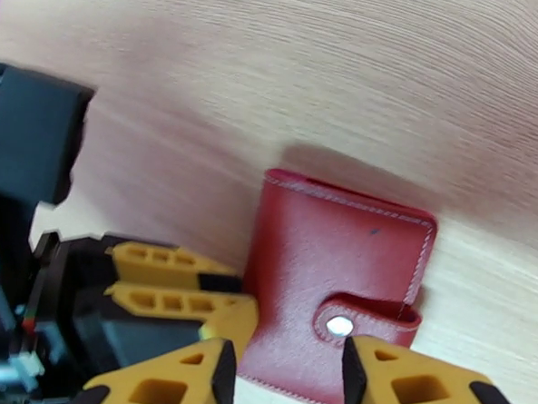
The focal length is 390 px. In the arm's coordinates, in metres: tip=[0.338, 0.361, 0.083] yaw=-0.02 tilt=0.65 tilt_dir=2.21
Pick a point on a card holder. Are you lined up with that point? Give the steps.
Card holder: pixel (337, 256)
Spot straight below the gripper: (356, 288)
Offset right in the image ≈ -0.008 m
Offset up in the image ≈ 0.014 m
Image right, in the arm's axes = (cos(yaw), sin(yaw)) = (cos(-0.02), sin(-0.02)) = (1.000, -0.020)
Image up, in the arm's axes = (-sin(yaw), cos(yaw)) = (0.020, 1.000)
Move = offset right * image right + offset up * image up = -0.008 * (1.000, -0.020) + 0.014 * (0.020, 1.000) = (-0.008, 0.014) m
New position = tip + move = (0.338, 0.361) + (-0.008, 0.014) = (0.330, 0.375) m
Length of the move = sqrt((-0.008)^2 + 0.014^2) = 0.016 m
Lined up (within 0.02 m)? 0.016 < 0.02, so yes
